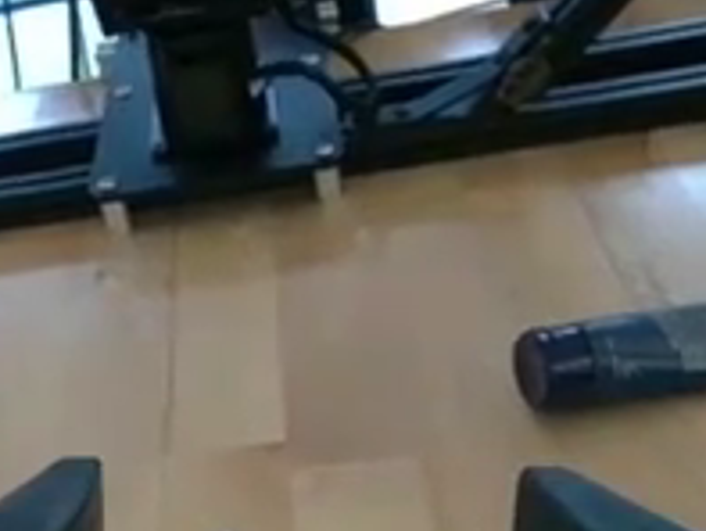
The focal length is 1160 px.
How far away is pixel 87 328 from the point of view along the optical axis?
50.6 centimetres

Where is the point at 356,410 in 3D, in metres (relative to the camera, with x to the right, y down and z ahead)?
(0.000, 0.055, 0.441)

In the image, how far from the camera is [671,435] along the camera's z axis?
16.33 inches

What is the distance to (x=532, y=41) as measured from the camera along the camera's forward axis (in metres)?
0.565

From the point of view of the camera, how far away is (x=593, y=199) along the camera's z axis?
1.799ft

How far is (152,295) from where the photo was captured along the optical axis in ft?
1.712

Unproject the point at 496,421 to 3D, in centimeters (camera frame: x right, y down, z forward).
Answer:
(5.0, 5.7, 43.1)

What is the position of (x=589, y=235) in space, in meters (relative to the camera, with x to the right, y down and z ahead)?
(0.100, -0.013, 0.523)

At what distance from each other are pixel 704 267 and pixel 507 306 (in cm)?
8.2

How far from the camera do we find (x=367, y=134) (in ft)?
1.915

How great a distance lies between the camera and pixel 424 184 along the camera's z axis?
57.5cm

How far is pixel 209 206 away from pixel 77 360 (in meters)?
0.127

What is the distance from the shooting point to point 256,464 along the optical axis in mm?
422

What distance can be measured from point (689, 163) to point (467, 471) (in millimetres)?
228

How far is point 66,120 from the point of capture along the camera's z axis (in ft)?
2.084

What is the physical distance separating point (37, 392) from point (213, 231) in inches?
5.10
